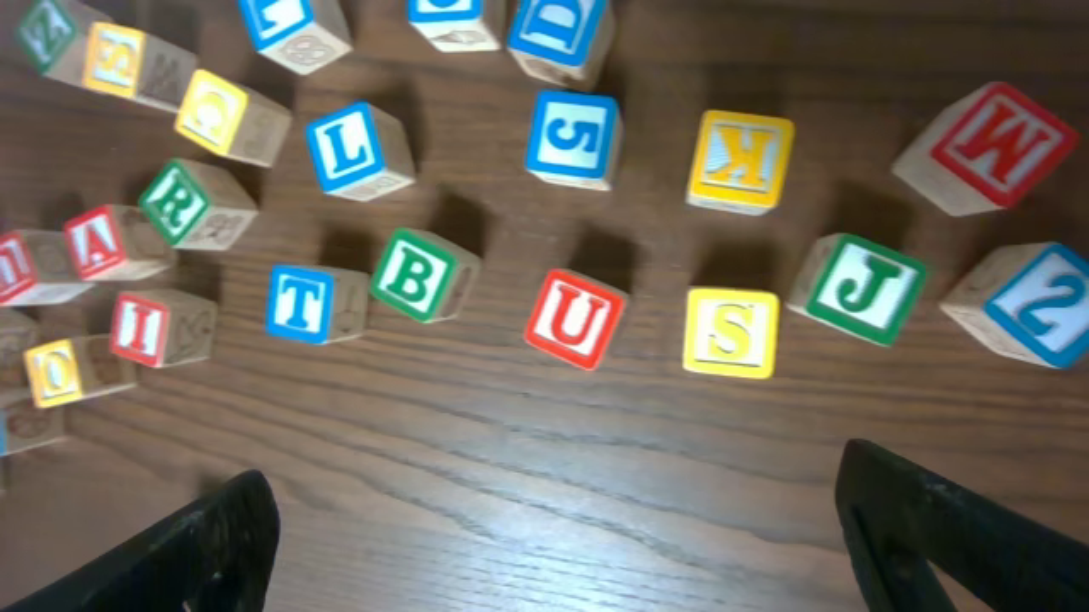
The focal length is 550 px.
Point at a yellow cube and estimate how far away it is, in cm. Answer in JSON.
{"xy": [51, 357], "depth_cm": 26.6}
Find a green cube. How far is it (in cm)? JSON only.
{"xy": [860, 281], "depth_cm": 18.3}
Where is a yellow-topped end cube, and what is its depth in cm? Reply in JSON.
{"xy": [732, 330], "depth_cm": 19.3}
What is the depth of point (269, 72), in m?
0.264
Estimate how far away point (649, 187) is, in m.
0.226
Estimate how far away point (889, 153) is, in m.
0.205
